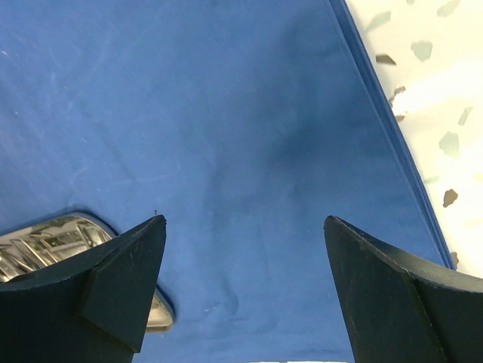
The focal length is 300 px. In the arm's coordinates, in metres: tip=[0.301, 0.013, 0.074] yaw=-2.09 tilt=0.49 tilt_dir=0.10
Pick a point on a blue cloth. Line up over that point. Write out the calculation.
Blue cloth: at (235, 117)
Going straight down, the gripper lands at: (273, 170)
Offset right in the image ≈ -0.027 m
Offset up in the image ≈ 0.034 m
Image right, in the arm's axes = (cos(yaw), sin(yaw)) = (cos(-2.09), sin(-2.09)) = (-0.496, -0.868)
Image up, in the arm's axes = (-sin(yaw), cos(yaw)) = (0.868, -0.496)
Move = offset right · image right + offset up · image up = -0.027 · (-0.496, -0.868) + 0.034 · (0.868, -0.496) = (0.043, 0.007) m
Target = tip + move = (0.301, 0.013) + (0.043, 0.007) = (0.344, 0.020) m
Length of the move = √(0.043² + 0.007²) = 0.044 m
Lined up before the move (within 0.02 m)? 0.044 ≥ 0.02, so no
